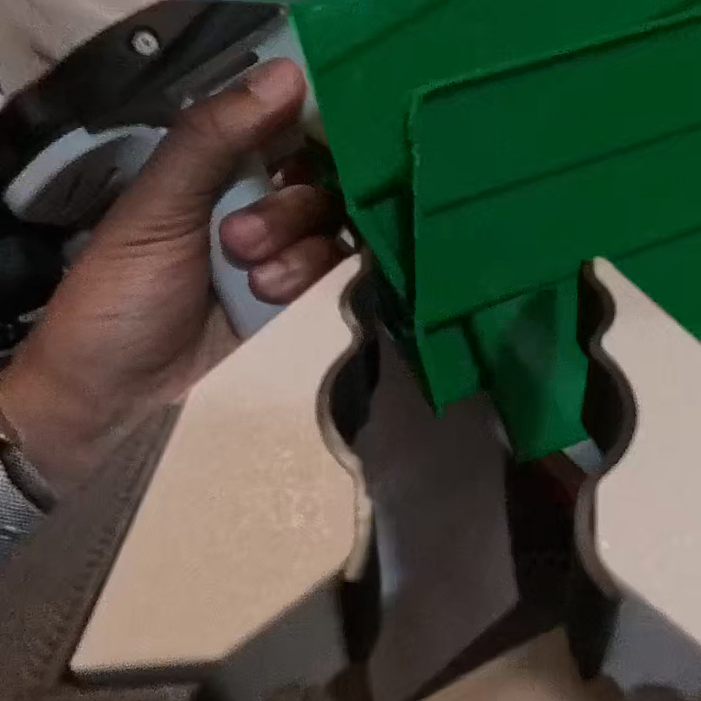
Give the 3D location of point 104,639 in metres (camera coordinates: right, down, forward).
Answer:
(-0.021, 0.026, 0.071)

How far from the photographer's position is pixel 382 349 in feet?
1.161

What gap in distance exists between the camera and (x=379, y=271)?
159 mm

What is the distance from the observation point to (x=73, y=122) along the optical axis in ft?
0.670

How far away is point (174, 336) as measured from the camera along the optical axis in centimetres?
21.9

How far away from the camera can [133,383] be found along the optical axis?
8.57 inches

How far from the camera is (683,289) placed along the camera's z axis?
164 millimetres

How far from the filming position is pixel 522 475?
0.892 feet

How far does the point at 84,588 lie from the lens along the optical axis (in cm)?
7.6

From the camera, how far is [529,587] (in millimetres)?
231
